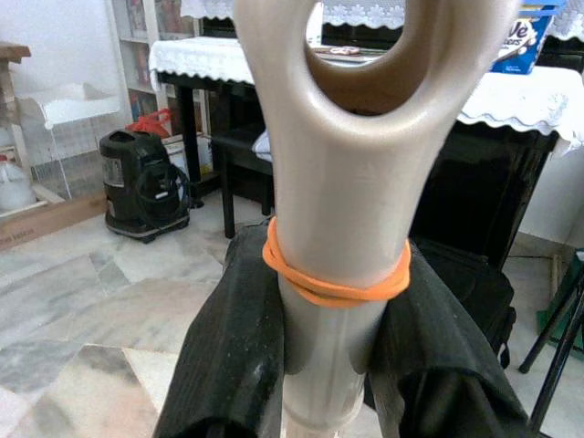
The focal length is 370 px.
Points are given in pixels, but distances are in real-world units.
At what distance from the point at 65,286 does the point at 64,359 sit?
337 mm

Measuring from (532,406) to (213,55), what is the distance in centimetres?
138.1

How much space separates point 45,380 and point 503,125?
4.228 feet

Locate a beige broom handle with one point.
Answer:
(338, 210)

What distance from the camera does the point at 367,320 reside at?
0.065 metres

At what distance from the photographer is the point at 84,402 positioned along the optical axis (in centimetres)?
90.7

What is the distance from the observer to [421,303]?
68mm

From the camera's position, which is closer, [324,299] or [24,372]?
[324,299]

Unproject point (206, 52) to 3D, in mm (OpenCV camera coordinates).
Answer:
(-302, -565, 1264)

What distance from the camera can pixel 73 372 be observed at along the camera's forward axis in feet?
3.203

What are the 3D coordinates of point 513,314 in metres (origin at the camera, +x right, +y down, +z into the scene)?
(0.537, 0.236, 0.916)

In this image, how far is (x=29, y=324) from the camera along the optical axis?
3.642 feet

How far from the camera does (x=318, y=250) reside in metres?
0.056

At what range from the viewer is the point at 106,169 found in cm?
143.4

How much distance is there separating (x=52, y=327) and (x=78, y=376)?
22.7cm

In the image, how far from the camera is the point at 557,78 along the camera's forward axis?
814mm

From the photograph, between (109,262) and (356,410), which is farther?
(109,262)

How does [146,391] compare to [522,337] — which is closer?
[146,391]
